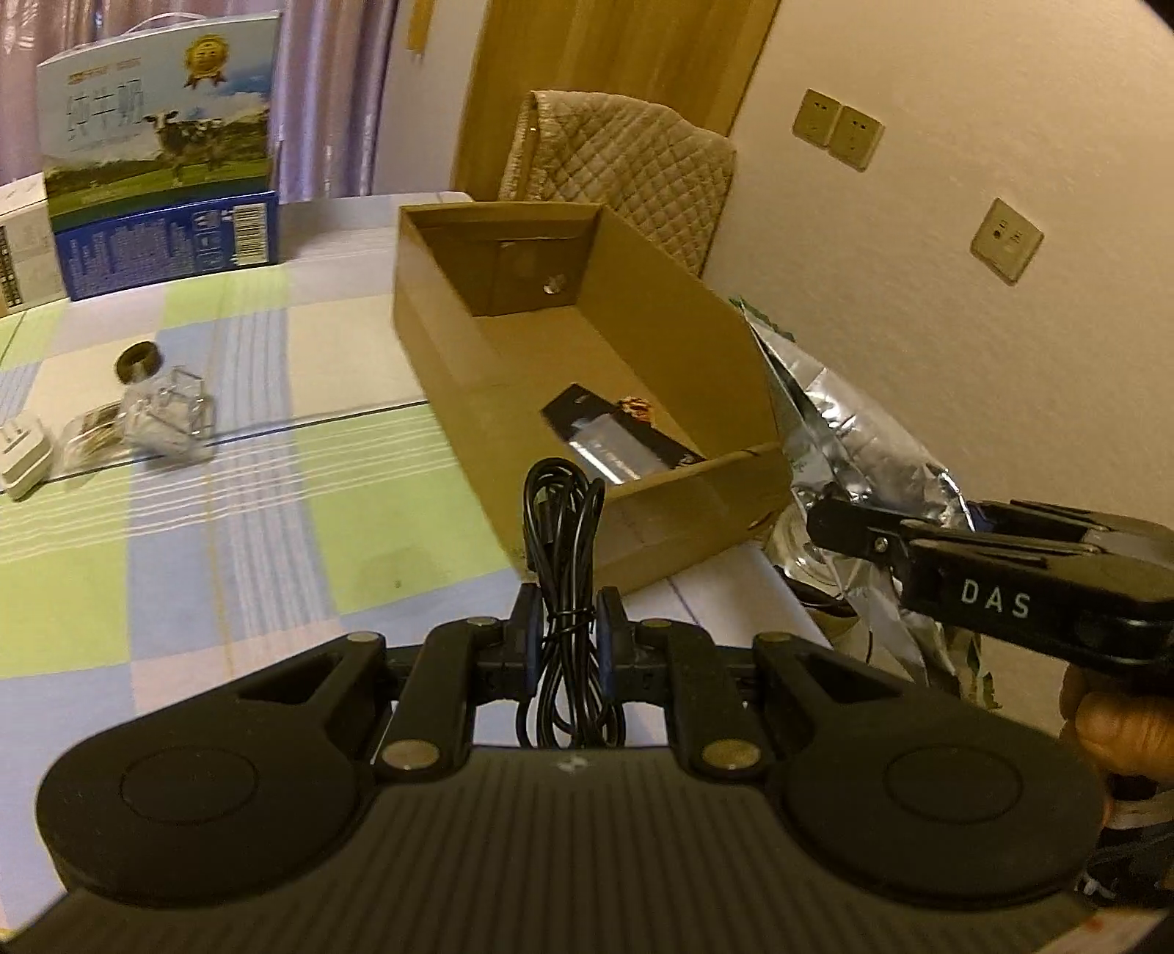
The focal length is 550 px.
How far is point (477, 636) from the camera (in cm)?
9.8
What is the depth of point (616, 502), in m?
0.252
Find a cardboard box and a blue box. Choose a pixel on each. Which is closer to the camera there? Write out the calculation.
Cardboard box: pixel (519, 303), depth: about 55.6 cm
Blue box: pixel (226, 233), depth: about 47.4 cm
Compare the depths: 47.4 < 55.6
Answer: blue box
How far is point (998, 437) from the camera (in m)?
0.575
